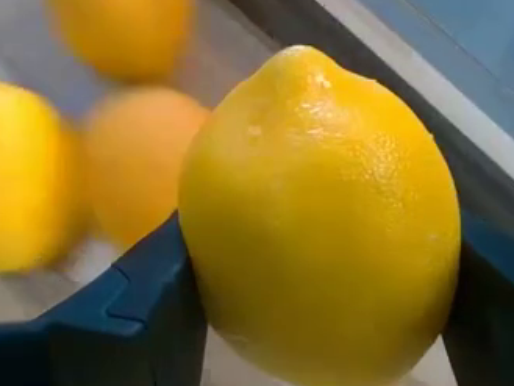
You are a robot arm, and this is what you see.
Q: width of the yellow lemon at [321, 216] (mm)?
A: 52 mm
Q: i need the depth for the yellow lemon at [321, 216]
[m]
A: 0.077 m
